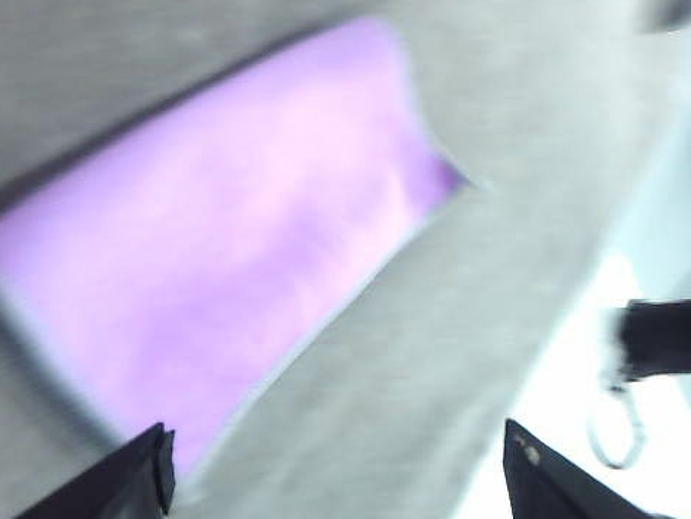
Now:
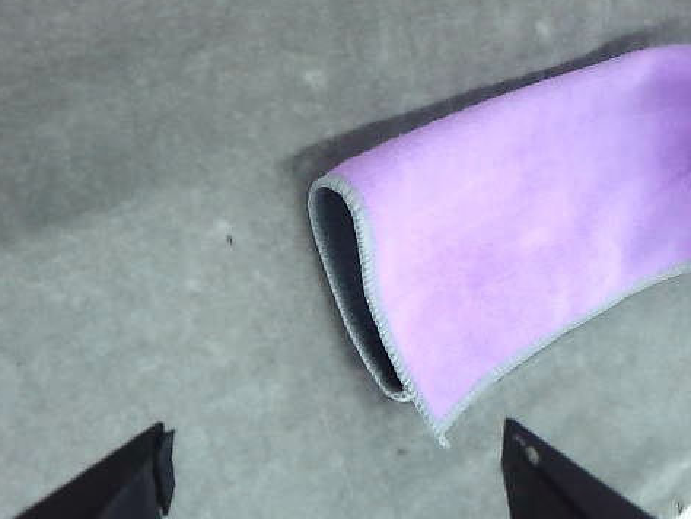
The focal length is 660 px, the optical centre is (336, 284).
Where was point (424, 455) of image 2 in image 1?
[196, 508]
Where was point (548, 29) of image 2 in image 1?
[201, 34]
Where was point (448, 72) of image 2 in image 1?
[93, 103]
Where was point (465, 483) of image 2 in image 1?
[253, 516]
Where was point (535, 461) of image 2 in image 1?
on the gripper
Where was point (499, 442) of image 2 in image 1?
[279, 462]
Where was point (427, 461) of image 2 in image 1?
[201, 512]
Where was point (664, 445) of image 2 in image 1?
[452, 399]
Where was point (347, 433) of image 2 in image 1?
out of view
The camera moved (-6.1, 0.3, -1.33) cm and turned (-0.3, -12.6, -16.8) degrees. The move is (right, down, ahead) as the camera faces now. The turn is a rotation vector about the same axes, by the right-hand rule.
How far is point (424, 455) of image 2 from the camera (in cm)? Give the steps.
Same point in image 1: (196, 508)
Lens distortion: small
Without the rotation = (196, 508) rotated by (0.3, 12.6, 16.8) degrees = (285, 470)
Shift in x = 285 − 424 = -139 px
Pixels from centre = 285 − 336 = -51 px
Depth = (focal length × move right − pixels from centre × move ahead) / shift = (660 × (-6.1) − (-51) × (-1.33)) / (-139) = (-4026 − 67.83) / (-139) = -4093.83 / (-139) = 29.5 cm
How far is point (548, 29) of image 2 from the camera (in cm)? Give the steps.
Same point in image 1: (201, 34)
Lens distortion: small
Without the rotation = (201, 34) rotated by (0.3, 12.6, 16.8) degrees = (423, 25)
Shift in x = 423 − 548 = -125 px
Pixels from centre = 423 − 336 = 87 px
Depth = (focal length × move right − pixels from centre × move ahead) / shift = (660 × (-6.1) − 87 × (-1.33)) / (-125) = (-4026 − (-115.71)) / (-125) = -3910.29 / (-125) = 31.3 cm
